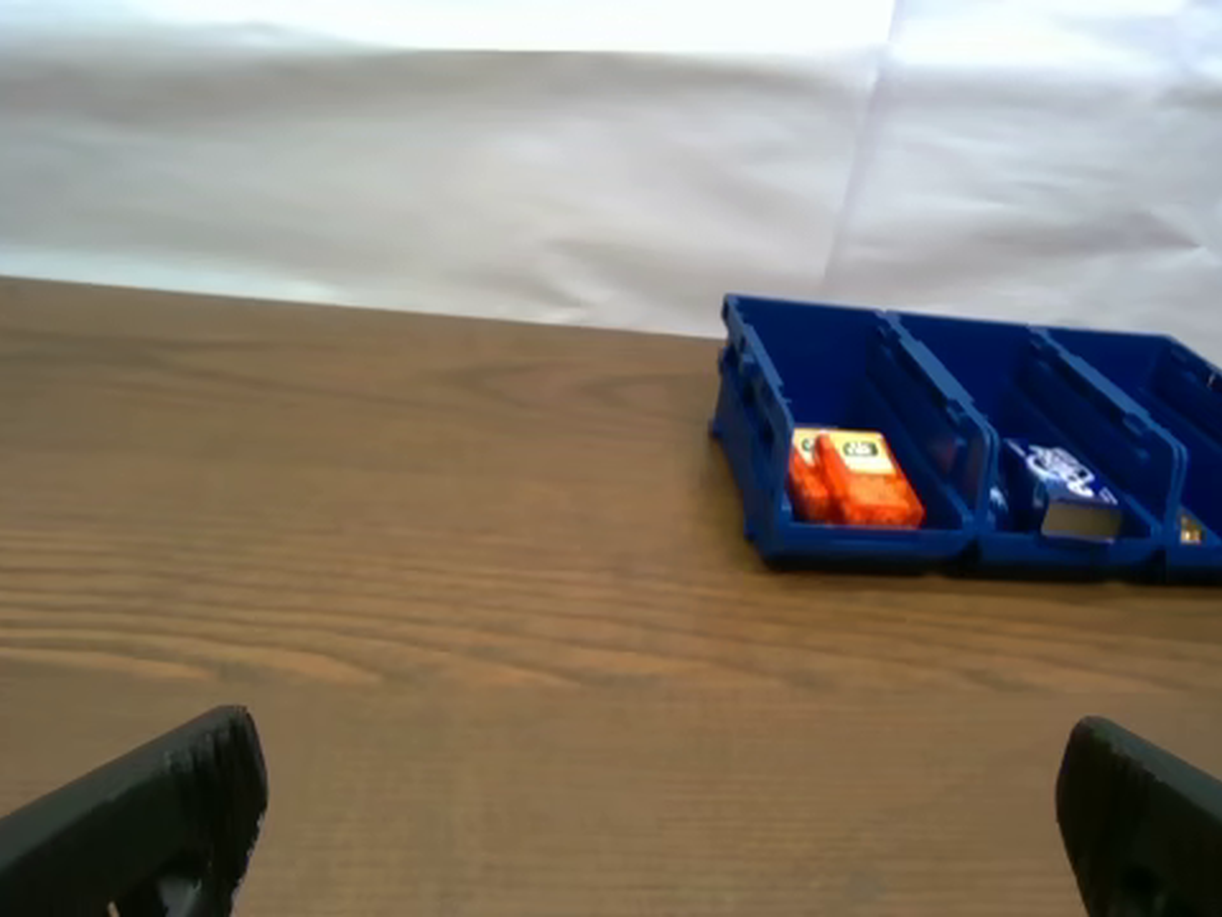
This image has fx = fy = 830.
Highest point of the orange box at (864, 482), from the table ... 5.3 centimeters.
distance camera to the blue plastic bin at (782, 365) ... 48.5 centimeters.
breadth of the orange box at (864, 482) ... 4.0 centimeters.
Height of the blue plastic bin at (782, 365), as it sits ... 8.7 centimeters.
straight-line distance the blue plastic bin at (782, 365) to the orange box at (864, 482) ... 11.9 centimeters.
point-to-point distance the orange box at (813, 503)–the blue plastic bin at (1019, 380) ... 18.6 centimeters.
